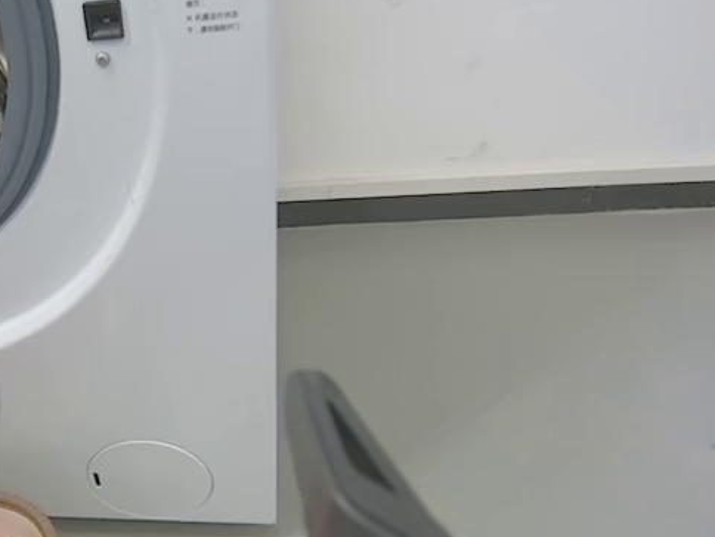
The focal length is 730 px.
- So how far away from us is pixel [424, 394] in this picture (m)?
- 0.87 m
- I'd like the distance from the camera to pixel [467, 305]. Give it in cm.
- 102 cm
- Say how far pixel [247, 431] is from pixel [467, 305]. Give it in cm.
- 49 cm
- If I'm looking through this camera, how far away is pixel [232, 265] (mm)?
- 496 mm
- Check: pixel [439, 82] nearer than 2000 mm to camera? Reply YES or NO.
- YES
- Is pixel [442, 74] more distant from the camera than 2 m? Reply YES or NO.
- NO
